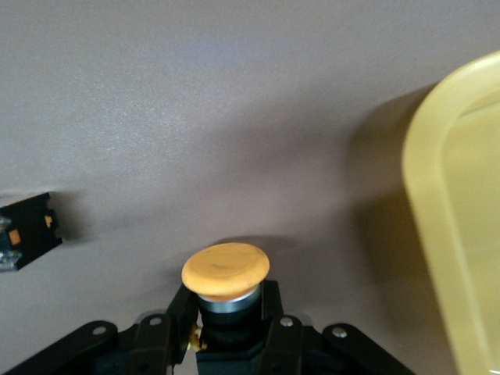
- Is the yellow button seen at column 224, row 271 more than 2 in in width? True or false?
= False
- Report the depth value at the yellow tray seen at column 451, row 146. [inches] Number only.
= 5.7
